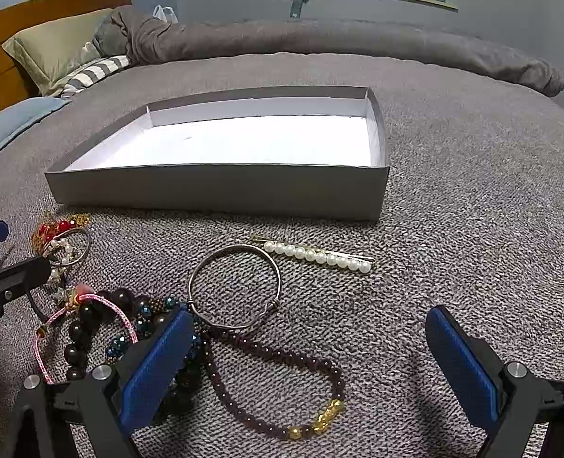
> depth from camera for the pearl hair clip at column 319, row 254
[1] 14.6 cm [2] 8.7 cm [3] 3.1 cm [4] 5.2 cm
1
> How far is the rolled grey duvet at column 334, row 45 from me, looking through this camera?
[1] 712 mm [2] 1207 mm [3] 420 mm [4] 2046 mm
1
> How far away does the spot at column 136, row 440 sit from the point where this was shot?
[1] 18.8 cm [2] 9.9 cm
2
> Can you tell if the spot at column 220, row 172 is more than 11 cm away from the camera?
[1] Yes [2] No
1
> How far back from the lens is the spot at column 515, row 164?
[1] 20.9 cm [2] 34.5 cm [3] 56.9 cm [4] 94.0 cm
1
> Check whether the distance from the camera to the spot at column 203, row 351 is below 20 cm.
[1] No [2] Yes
2
